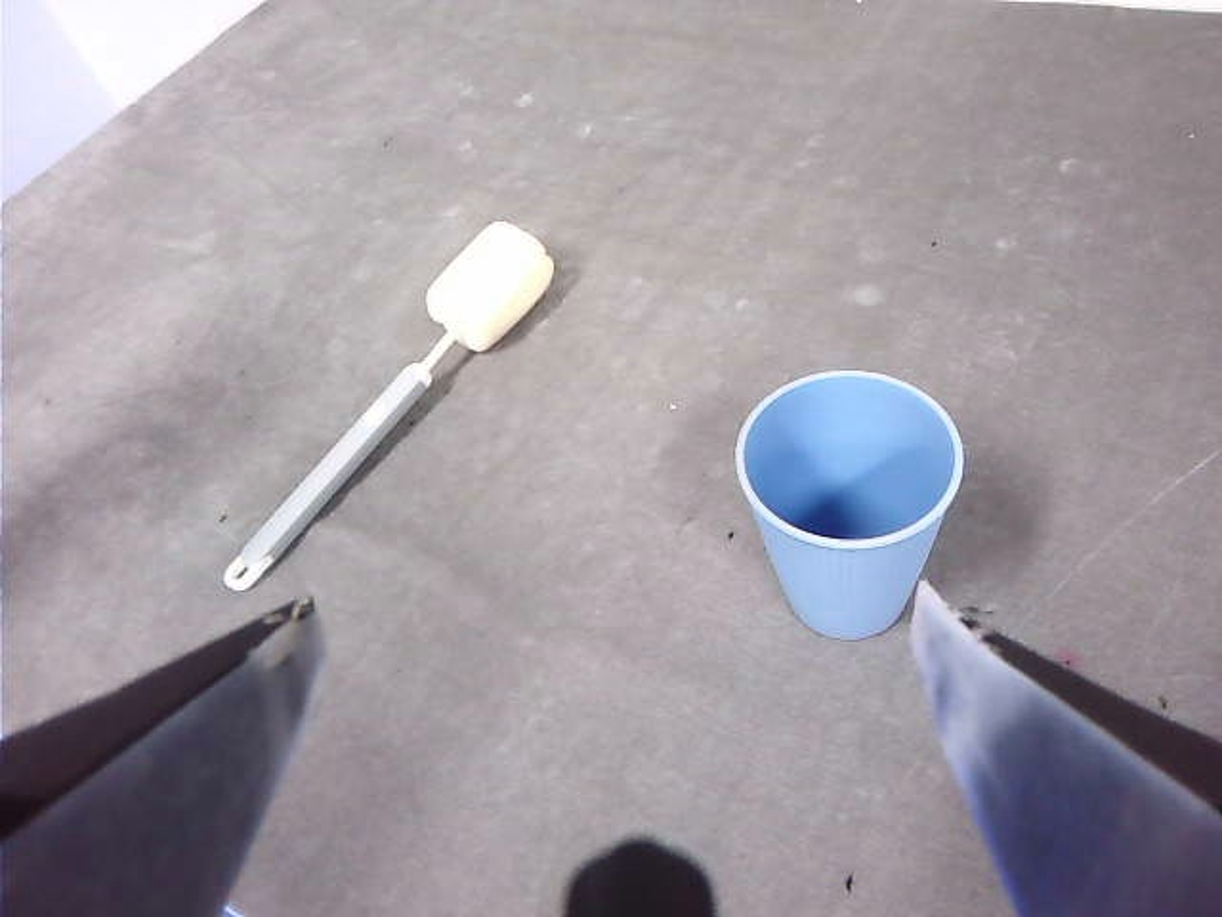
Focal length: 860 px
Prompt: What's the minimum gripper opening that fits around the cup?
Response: 3.1 inches.

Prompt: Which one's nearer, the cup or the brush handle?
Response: The cup.

